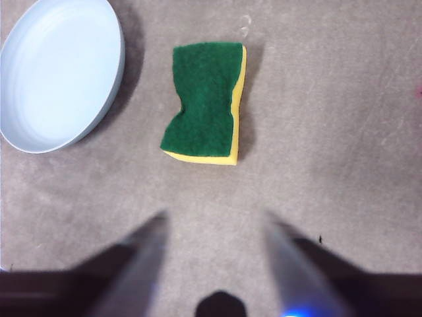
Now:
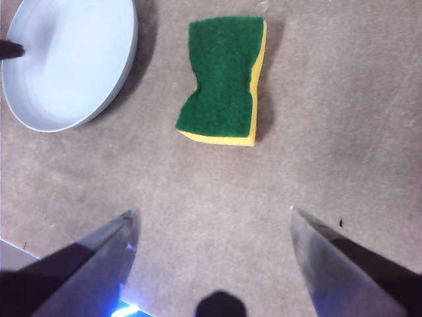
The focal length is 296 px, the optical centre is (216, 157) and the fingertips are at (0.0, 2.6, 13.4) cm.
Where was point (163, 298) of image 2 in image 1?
out of view
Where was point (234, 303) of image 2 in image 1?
out of view
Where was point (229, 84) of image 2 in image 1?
[211, 105]
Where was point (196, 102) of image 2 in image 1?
[180, 123]
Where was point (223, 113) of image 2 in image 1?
[205, 134]
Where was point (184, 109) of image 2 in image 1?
[169, 130]
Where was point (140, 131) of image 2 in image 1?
[126, 151]
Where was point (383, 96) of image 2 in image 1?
[357, 116]
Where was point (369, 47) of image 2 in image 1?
[343, 70]
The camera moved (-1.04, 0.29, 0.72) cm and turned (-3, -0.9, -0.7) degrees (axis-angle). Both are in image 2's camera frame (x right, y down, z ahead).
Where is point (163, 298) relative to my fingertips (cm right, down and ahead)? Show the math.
In image 1: out of view, so can't triangulate
Depth by eye: about 27.7 cm
Right of the camera: about -4.9 cm
Down from the camera: about 13.0 cm
From the fingertips = (right, down, depth) - fingertips = (-4.9, 13.0, 27.7) - (0.0, 2.6, 13.4) = (-4.9, 10.4, 14.3) cm
Would the fingertips close on that exact spot? no
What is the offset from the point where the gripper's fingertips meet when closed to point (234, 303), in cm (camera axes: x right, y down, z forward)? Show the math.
In image 1: out of view, so can't triangulate
Depth by eye: about 25.1 cm
Right of the camera: about 1.5 cm
Down from the camera: about 12.2 cm
From the fingertips = (right, down, depth) - fingertips = (1.5, 12.2, 25.1) - (0.0, 2.6, 13.4) = (1.5, 9.6, 11.7) cm
Would the fingertips close on that exact spot? no
